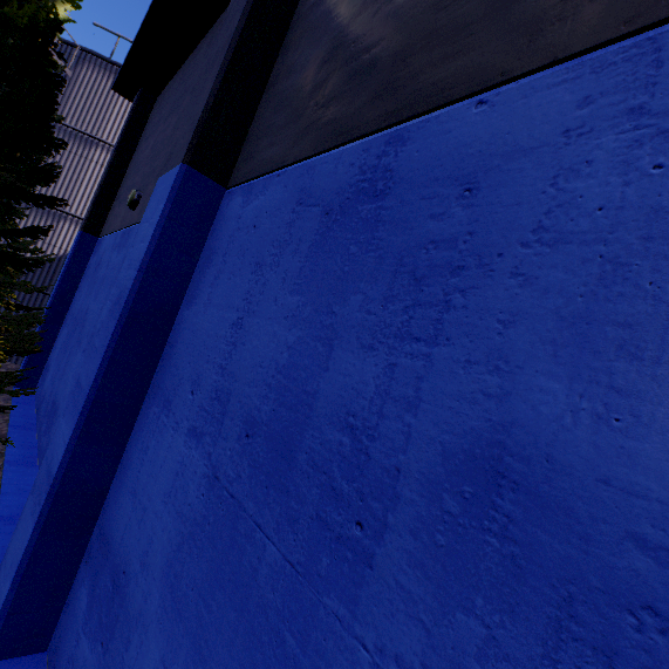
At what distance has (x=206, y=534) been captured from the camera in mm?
2338

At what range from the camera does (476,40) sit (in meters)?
1.95

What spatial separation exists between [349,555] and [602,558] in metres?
0.91

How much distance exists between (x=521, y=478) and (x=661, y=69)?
4.69ft

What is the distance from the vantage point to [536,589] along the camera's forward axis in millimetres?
1052

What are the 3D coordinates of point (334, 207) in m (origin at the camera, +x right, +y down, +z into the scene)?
(0.00, -0.82, 2.44)

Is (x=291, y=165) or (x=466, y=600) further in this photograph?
(x=291, y=165)

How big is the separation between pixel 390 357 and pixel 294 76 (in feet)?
11.2

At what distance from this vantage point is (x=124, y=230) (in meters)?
8.55

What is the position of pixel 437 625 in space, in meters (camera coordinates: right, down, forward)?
(0.33, 0.94, 1.21)

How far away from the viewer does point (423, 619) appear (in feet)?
4.10

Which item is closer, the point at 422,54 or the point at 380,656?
the point at 380,656

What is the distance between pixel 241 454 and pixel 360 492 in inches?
39.7

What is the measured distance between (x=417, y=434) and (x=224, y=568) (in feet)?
4.78

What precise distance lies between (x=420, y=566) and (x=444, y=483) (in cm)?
30

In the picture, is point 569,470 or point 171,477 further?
point 171,477

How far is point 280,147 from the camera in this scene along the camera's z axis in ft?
11.2

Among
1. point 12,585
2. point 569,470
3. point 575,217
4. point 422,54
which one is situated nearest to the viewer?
point 569,470

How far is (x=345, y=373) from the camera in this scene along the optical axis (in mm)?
1889

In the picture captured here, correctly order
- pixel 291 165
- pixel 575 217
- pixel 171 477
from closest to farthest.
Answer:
1. pixel 575 217
2. pixel 171 477
3. pixel 291 165

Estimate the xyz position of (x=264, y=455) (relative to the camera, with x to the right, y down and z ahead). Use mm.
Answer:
(-404, 694, 2165)

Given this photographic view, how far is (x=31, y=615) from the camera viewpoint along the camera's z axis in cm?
361

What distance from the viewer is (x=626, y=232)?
116cm
